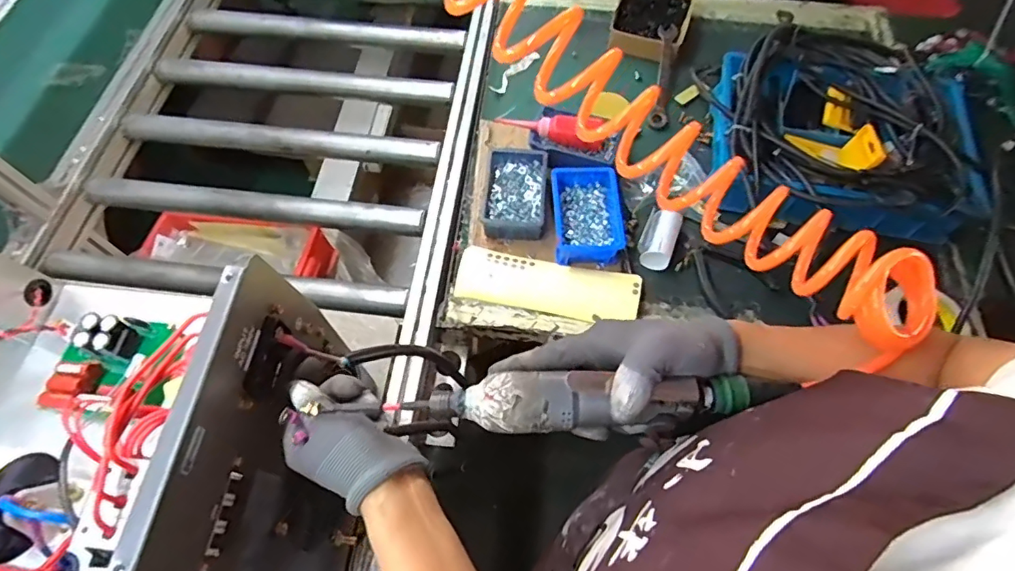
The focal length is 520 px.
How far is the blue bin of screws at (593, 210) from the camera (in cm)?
80.5
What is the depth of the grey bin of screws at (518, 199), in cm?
81.8
